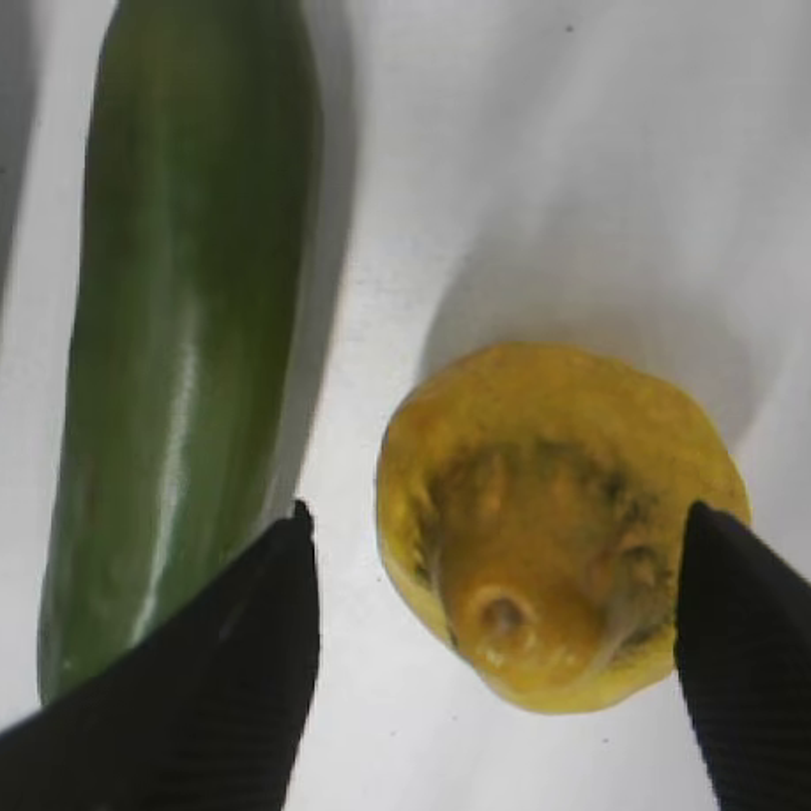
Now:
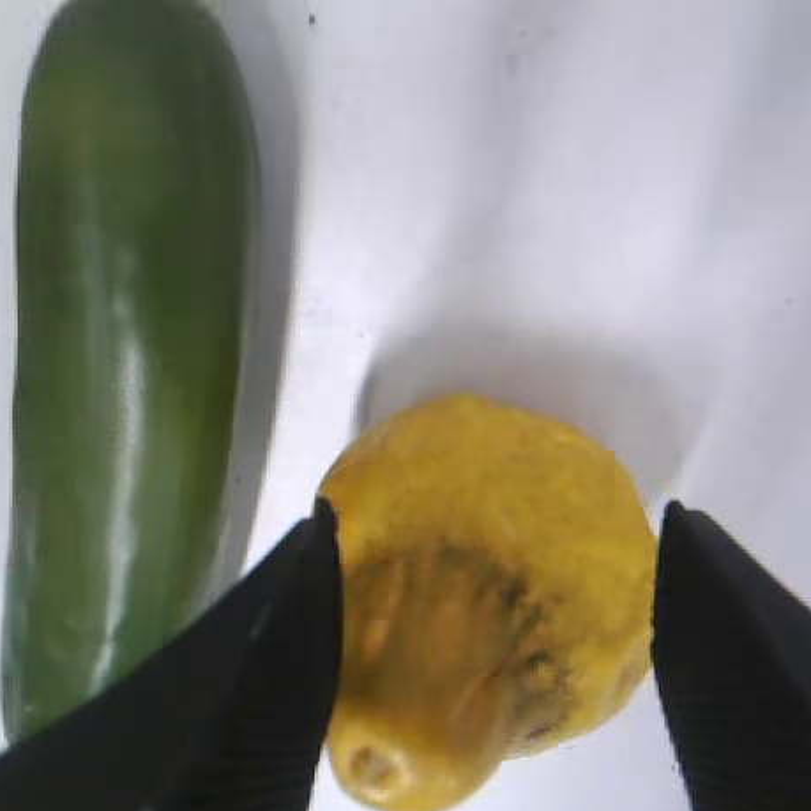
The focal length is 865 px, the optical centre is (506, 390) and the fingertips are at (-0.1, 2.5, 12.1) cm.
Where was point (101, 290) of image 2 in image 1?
[167, 228]
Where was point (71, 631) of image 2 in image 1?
[115, 583]
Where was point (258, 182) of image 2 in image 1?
[320, 138]
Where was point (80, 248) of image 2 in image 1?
[149, 186]
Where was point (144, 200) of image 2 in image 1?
[212, 140]
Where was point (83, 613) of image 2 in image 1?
[129, 563]
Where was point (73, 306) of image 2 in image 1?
[138, 246]
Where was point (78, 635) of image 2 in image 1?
[122, 586]
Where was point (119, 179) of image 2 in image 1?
[190, 117]
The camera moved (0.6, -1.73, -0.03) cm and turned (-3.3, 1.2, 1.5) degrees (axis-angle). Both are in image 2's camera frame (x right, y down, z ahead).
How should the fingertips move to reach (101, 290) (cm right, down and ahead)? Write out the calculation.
Match in image 1: (167, 228)
Lens distortion: small
With the camera's turn undone = (167, 228) rotated by (3.3, -1.2, -1.5) degrees = (137, 184)
Parallax in y = 184 - 290 = -106 px
Pixels from centre = 184 - 390 = -206 px
Depth = (focal length * move down - pixels from centre * move ahead) / parallax = (865 * (-1.73) - (-206) * (-0.03)) / (-106) = (-1496.45 - 6.18) / (-106) = -1502.63 / (-106) = 14.2 cm
Right of the camera = (x - centre x) * depth / focal length = (101 - 506) * 14.2 / 865 = -6.6 cm
Down from the camera = (y - centre y) * depth / focal length = (290 - 390) * 14.2 / 865 = -1.6 cm
Offset = (right, down, depth) - fingertips = (-6.6, -1.6, 14.2) - (-0.1, 2.5, 12.1) = (-6.5, -4.1, 2.1) cm
Between the fingers? no
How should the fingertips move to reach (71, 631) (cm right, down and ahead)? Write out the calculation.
Match in image 1: (115, 583)
Lens distortion: small
With the camera's turn undone = (115, 583) rotated by (3.3, -1.2, -1.5) degrees = (102, 543)
Parallax in y = 543 - 631 = -88 px
Pixels from centre = 543 - 390 = 153 px
Depth = (focal length * move down - pixels from centre * move ahead) / parallax = (865 * (-1.73) - 153 * (-0.03)) / (-88) = (-1496.45 - (-4.59)) / (-88) = -1491.86 / (-88) = 17.0 cm
Right of the camera ≈ -8.4 cm
Down from the camera ≈ 4.7 cm
Offset = (right, down, depth) - fingertips = (-8.4, 4.7, 17.0) - (-0.1, 2.5, 12.1) = (-8.3, 2.2, 4.9) cm
Between the fingers? no
